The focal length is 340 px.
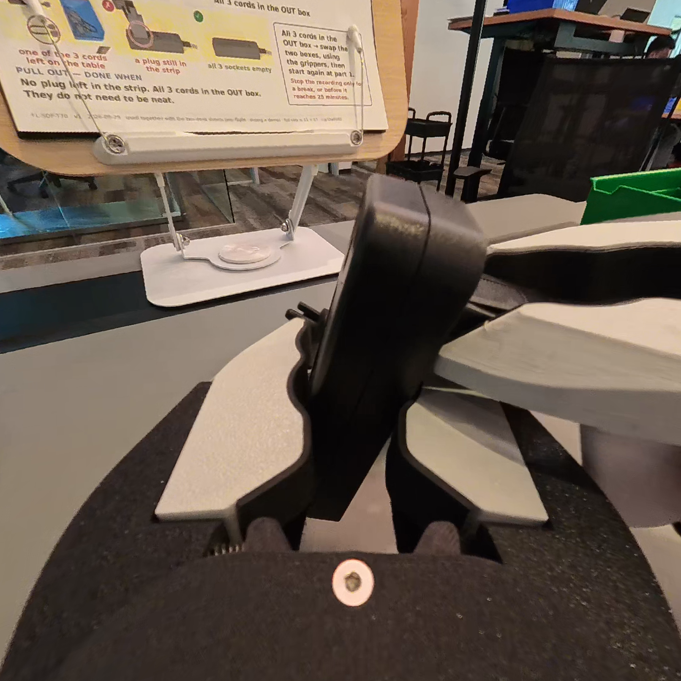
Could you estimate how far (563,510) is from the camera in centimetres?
6.1

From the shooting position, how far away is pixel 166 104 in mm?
261

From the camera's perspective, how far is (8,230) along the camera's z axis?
7.701ft

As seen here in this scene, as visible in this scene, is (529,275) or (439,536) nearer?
(439,536)

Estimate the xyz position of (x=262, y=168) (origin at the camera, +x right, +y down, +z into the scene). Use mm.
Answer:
(-929, -2079, 4219)

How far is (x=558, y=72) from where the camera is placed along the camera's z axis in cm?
126.5

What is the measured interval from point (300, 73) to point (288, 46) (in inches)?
0.80

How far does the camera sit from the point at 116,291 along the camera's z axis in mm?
367

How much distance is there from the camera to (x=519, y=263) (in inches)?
3.62

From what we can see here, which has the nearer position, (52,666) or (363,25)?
(52,666)

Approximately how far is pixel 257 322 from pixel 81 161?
169 millimetres

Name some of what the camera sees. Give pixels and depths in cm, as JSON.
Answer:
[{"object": "grey table", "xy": [83, 412], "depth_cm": 23.5}, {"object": "white stand", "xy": [236, 263], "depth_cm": 40.3}, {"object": "black power strip", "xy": [394, 324], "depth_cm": 7.0}, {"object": "instruction sheet", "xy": [179, 35], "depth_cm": 25.9}]

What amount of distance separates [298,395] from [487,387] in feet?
0.165

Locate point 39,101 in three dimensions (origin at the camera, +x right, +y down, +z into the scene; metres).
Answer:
(-0.193, -0.154, 0.232)

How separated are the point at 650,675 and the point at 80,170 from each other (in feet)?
1.157

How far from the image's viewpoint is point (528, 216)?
0.589 m

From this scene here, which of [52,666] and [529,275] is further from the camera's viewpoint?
[529,275]

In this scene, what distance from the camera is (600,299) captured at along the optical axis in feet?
0.298
